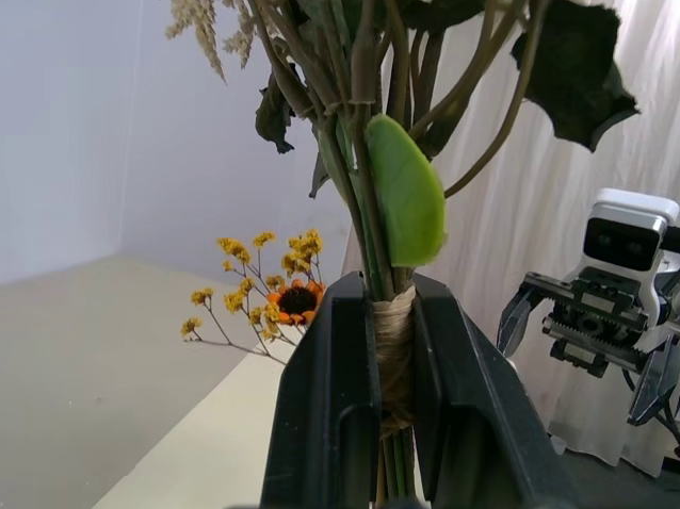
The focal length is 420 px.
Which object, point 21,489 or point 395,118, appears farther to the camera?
point 21,489

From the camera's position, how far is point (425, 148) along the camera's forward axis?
3.10 inches

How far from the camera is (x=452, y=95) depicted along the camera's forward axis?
0.250 feet

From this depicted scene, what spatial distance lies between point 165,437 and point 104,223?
53.3cm

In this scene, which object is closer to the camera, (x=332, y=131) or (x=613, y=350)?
(x=332, y=131)

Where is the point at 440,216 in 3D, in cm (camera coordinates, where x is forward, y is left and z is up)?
(6.8, -1.6, 0.6)

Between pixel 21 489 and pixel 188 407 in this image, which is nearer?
pixel 21 489

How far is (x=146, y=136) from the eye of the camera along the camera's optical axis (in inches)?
32.67

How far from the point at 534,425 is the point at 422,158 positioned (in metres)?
0.04

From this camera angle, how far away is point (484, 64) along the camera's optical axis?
7.5 cm

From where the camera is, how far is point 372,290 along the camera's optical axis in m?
0.08

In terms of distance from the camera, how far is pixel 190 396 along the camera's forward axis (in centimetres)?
46.1

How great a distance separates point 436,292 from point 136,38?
876 millimetres

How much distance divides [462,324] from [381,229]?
2.1 centimetres

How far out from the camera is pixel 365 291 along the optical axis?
3.13 inches

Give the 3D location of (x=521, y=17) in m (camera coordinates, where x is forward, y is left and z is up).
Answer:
(0.076, -0.033, 0.043)

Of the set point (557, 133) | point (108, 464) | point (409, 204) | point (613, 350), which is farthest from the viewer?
point (108, 464)

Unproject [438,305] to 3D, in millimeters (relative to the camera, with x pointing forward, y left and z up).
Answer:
(76, -18, -9)

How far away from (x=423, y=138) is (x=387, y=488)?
2.73 inches

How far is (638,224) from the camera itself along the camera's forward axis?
0.841ft

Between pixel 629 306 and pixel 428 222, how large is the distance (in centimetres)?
26.0

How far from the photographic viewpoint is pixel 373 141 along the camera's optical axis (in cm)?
7.4

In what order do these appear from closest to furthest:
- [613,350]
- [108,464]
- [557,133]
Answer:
[557,133], [613,350], [108,464]
